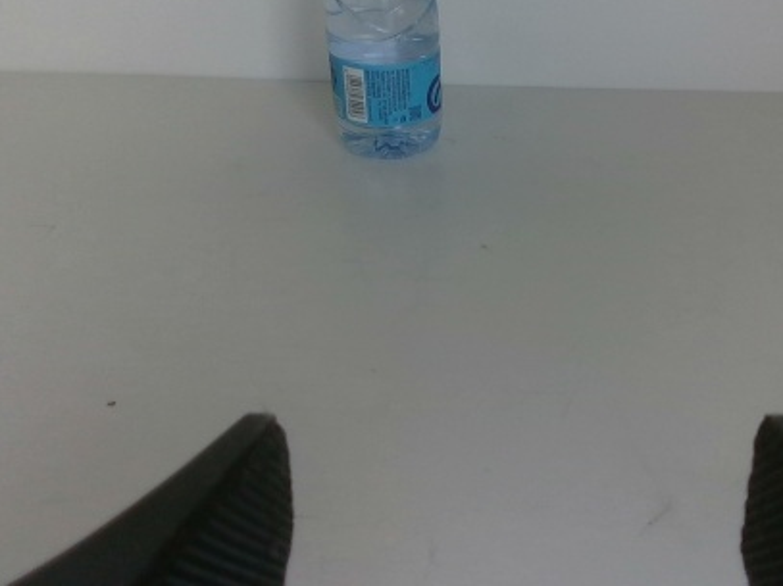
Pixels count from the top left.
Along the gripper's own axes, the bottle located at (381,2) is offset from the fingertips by 60 millimetres to the left, 31 millimetres up and 402 millimetres forward.
